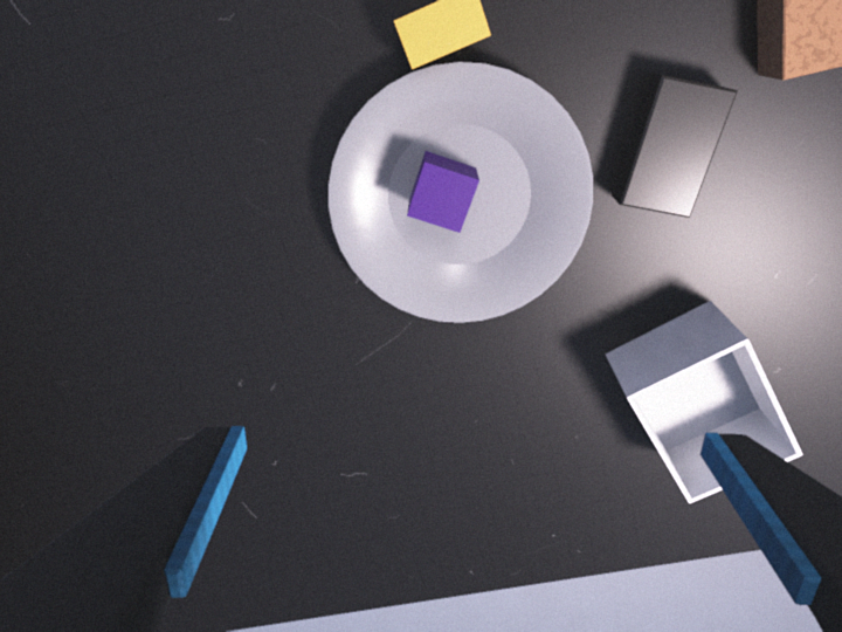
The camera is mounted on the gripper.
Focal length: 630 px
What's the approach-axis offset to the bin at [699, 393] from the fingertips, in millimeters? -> Approx. 262 millimeters
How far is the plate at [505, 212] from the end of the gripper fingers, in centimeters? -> Approx. 26.7 centimeters
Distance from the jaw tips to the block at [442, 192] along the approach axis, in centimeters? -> Approx. 23.2 centimeters
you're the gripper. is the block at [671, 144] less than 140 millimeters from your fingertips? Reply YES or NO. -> NO
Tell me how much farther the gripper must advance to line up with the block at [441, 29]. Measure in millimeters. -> Approx. 239 millimeters
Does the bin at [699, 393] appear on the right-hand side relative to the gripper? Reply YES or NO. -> YES
